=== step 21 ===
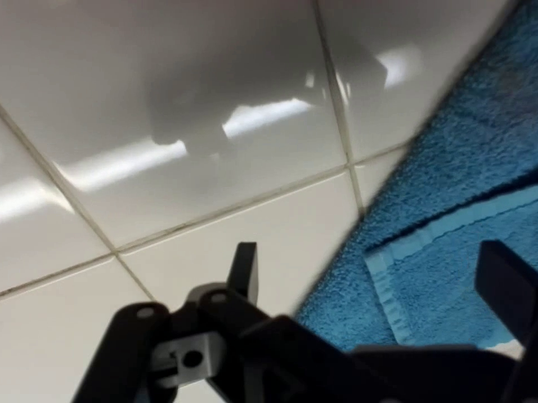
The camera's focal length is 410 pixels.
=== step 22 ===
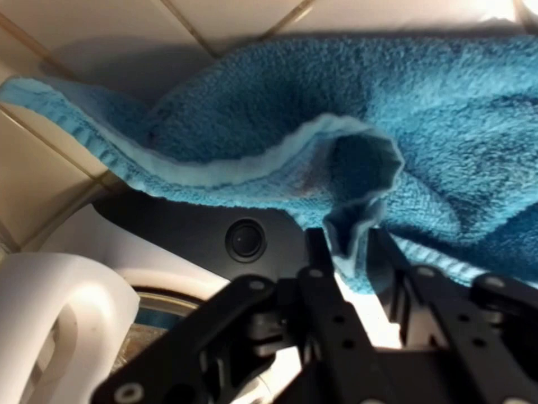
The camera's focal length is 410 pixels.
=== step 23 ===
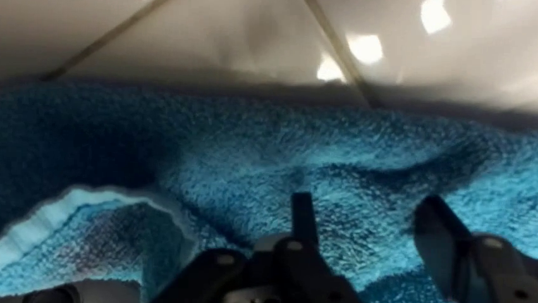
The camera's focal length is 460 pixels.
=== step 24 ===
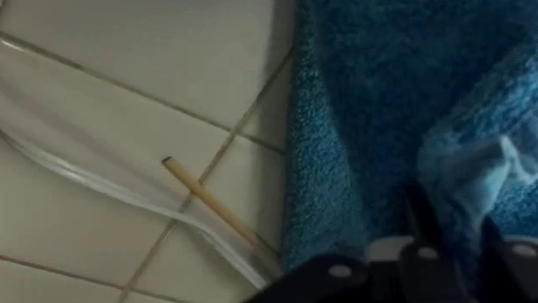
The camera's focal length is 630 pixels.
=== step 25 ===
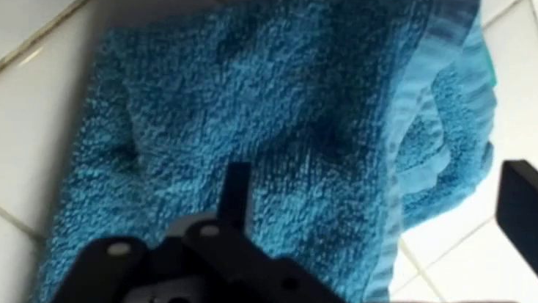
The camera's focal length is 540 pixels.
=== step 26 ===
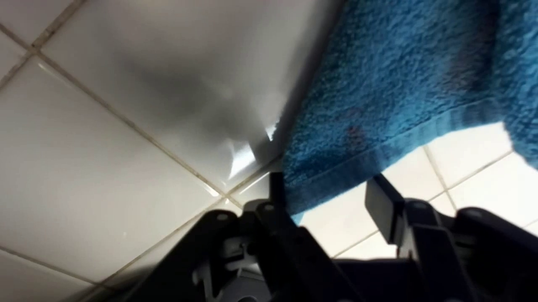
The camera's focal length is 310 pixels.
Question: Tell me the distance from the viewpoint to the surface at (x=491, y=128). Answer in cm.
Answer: 19.5

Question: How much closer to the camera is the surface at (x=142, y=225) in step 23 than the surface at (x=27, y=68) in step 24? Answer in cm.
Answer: 8.4

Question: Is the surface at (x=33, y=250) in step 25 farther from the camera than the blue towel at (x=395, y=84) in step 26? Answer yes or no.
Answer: yes

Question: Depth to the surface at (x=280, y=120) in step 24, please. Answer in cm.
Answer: 29.0

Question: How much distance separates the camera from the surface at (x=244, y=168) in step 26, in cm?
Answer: 17.6

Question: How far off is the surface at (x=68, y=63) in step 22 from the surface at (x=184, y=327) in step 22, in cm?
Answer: 16.3

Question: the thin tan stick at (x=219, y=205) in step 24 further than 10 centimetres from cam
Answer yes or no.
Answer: yes

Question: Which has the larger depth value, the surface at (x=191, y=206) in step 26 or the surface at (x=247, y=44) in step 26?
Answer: surface at (x=191, y=206) in step 26

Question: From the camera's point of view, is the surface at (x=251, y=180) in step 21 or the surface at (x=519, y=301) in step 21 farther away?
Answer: surface at (x=251, y=180) in step 21

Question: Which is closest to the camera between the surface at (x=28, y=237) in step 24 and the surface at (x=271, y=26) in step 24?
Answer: surface at (x=271, y=26) in step 24

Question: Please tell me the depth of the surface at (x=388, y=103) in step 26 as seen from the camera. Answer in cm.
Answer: 14.5

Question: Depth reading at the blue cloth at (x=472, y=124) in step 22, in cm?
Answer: 18.3

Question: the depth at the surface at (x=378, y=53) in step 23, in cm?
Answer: 15.1

